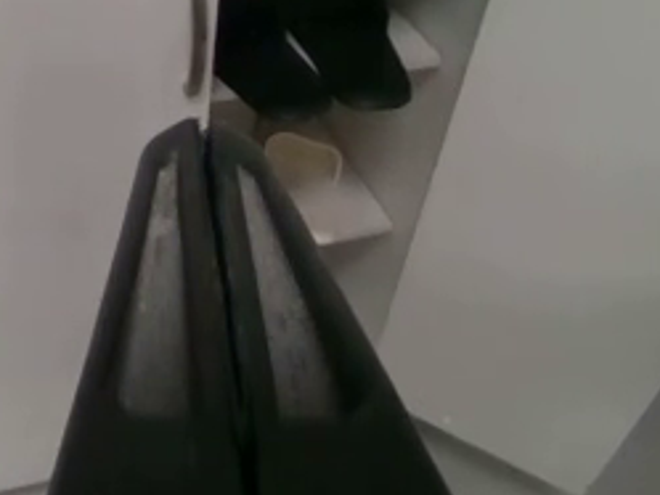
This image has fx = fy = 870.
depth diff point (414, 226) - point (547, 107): 18.0 cm.
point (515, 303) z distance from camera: 100.5 cm.
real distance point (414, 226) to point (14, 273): 46.9 cm.
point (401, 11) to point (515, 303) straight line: 33.8 cm.
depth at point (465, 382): 111.4 cm.
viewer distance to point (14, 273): 74.5 cm.
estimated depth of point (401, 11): 96.3 cm.
